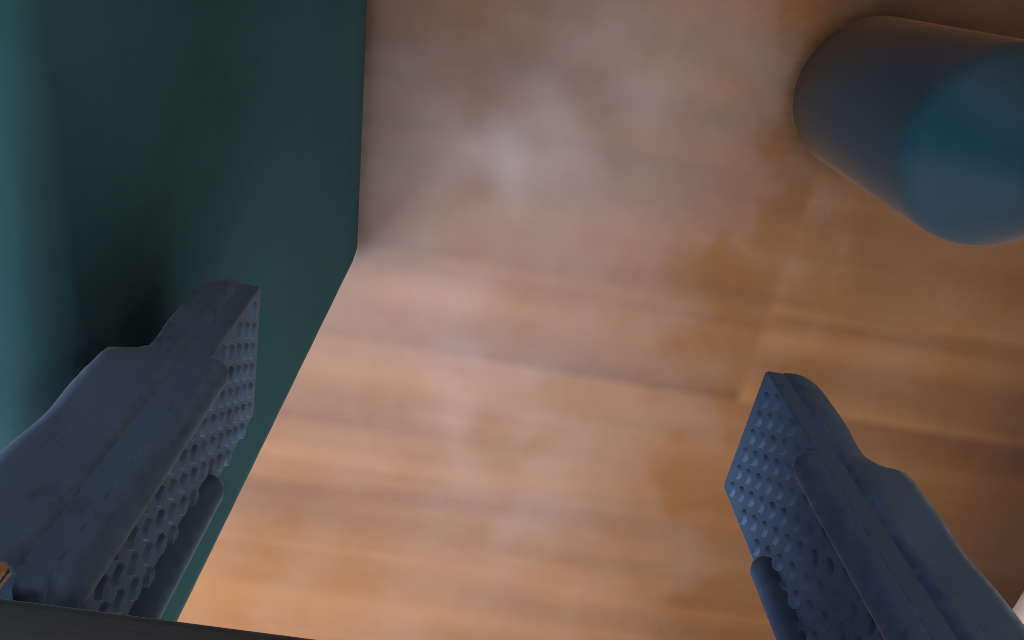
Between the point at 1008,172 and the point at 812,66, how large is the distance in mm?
130

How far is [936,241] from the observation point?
393 mm

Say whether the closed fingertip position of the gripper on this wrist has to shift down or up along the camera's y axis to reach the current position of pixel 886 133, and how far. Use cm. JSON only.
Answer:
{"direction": "up", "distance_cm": 7.8}

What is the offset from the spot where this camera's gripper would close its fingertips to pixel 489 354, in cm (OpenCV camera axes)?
(-1.1, 0.4, 26.6)

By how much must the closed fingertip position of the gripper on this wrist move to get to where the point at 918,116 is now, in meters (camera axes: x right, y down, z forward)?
(0.132, -0.080, 0.102)

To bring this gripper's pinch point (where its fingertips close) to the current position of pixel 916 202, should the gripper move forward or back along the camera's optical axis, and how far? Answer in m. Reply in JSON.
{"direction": "forward", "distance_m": 0.111}

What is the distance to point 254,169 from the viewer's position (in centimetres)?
19.3

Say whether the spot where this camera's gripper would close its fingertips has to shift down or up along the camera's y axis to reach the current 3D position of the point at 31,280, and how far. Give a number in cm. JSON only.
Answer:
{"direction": "up", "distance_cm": 1.9}

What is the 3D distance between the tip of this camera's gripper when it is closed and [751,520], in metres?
0.051

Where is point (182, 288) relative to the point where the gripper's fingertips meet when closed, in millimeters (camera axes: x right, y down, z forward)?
(-63, -20, 0)

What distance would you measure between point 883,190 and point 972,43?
0.053 m

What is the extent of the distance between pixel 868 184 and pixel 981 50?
6.0 centimetres

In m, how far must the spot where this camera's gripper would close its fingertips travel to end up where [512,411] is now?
0.283

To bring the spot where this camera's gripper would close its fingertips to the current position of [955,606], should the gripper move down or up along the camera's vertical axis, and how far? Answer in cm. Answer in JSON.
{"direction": "down", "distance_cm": 2.1}

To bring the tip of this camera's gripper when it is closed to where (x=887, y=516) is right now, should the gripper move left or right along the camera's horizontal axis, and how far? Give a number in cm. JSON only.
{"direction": "right", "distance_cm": 5.4}

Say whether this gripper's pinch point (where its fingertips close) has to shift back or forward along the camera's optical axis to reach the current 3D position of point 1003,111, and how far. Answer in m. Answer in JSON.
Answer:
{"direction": "forward", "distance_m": 0.083}

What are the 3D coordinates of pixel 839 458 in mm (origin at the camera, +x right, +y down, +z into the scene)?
(52, 22, 125)

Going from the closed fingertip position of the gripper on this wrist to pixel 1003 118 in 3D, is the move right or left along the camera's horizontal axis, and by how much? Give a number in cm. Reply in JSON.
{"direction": "right", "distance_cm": 14.7}

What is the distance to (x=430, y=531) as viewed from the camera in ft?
1.538

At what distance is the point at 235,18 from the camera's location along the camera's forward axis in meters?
0.168
